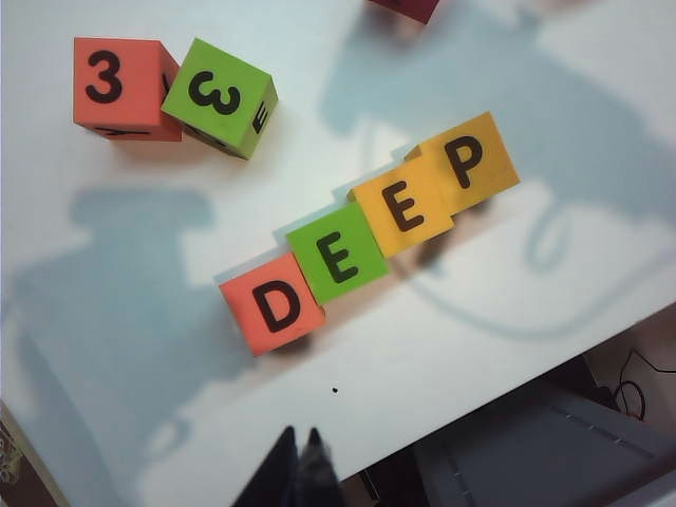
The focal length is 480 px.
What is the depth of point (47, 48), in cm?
33.4
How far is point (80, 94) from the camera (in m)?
0.29
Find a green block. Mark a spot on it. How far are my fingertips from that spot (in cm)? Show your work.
Where the fingertips would meet: at (300, 447), depth ≈ 9.5 cm
Green block: at (336, 250), depth ≈ 30.2 cm
Ahead = object depth - fingertip depth = 30.2 - 9.5 = 20.7 cm
Right of the fingertips ≈ 0.3 cm
Down from the fingertips ≈ -4.0 cm
Straight-line distance = √(ahead² + right² + down²) = √(20.7² + 0.3² + (-4.0)²) = 21.1 cm
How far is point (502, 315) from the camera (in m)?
0.36
